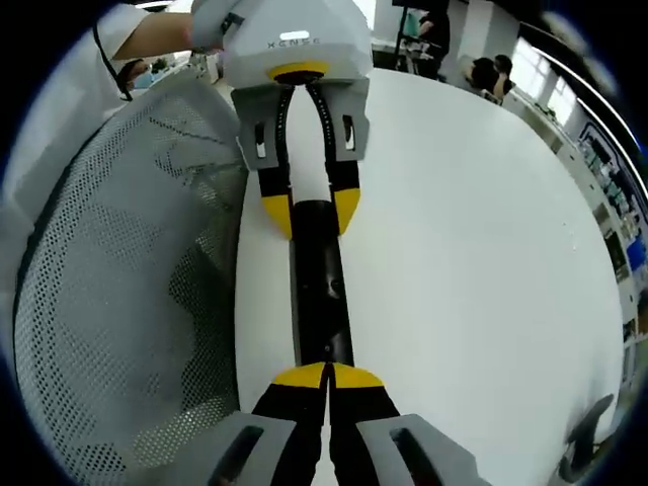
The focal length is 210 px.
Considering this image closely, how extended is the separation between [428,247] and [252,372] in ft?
0.635

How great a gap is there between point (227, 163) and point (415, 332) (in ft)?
0.932

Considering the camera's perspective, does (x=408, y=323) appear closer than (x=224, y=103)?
Yes

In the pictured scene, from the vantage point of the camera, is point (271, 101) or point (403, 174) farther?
point (403, 174)

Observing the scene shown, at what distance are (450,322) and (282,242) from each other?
6.63 inches

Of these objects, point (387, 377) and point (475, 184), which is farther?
point (475, 184)

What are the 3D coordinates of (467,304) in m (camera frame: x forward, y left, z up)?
(0.167, -0.134, -0.043)

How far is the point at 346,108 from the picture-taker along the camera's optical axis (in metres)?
0.120

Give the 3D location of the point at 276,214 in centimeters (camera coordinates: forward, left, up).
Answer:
(17.8, 4.2, 3.8)

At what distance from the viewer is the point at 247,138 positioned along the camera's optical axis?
0.437 ft

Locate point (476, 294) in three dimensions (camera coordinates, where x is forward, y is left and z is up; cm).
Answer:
(17.1, -14.9, -3.5)

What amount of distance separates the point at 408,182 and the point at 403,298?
14.1 centimetres

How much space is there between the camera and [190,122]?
0.176 metres

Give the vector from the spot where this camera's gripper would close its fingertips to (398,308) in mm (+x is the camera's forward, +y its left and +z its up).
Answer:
(40, -49, 14)

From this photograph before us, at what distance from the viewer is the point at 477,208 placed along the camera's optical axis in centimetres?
21.9

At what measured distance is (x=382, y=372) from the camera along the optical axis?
14.5cm

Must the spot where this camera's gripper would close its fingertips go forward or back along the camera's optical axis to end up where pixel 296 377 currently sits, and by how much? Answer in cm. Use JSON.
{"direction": "back", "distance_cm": 4.0}

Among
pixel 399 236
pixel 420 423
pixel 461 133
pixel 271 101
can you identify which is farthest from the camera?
pixel 461 133

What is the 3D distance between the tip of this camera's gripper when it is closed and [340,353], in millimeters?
22

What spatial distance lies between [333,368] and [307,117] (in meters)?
0.347

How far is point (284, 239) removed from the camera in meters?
0.193

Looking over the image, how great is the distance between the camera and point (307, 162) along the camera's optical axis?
240 millimetres

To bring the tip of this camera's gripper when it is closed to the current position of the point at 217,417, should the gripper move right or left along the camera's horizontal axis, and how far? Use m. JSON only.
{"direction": "left", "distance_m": 0.103}

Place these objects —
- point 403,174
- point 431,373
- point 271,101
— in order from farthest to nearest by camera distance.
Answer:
point 403,174 > point 431,373 > point 271,101

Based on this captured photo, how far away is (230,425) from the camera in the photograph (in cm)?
4.6

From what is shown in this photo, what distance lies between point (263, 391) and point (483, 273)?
23.5cm

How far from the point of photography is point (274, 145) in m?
0.142
